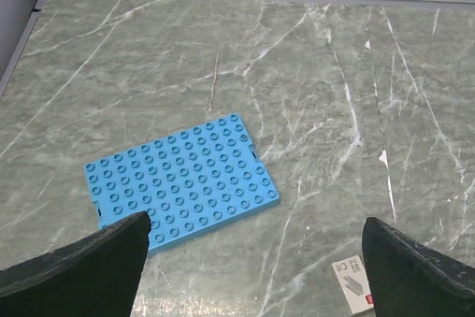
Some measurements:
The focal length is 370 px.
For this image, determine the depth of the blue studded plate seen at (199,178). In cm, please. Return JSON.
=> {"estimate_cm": 41.5}
